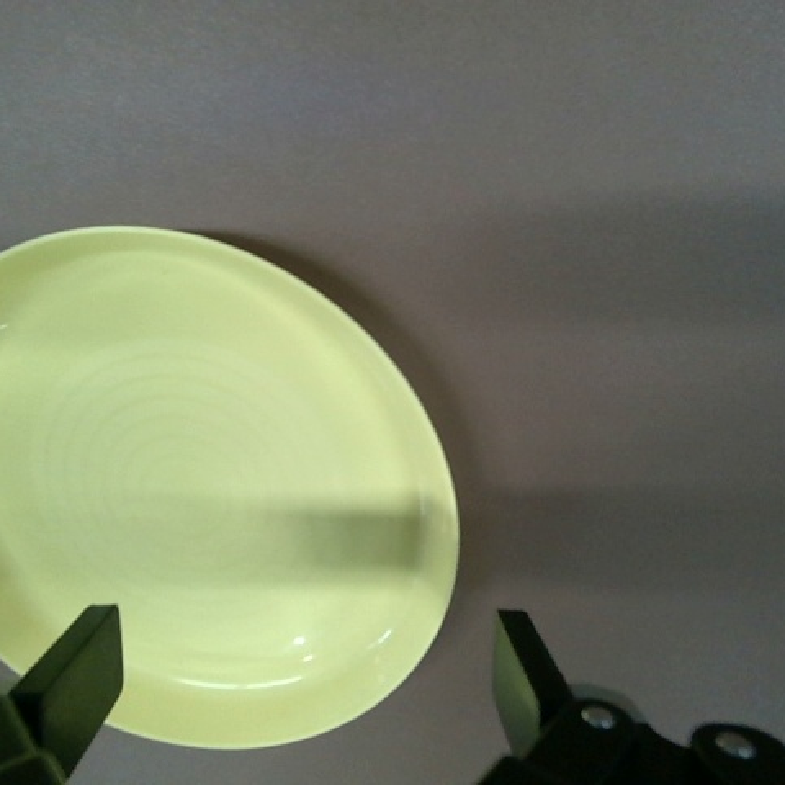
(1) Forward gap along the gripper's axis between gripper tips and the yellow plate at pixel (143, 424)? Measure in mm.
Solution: 46 mm
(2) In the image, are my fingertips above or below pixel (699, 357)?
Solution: Below
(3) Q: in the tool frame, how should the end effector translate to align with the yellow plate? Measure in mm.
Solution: Left by 57 mm / up by 45 mm
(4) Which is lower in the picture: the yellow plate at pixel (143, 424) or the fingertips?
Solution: The fingertips
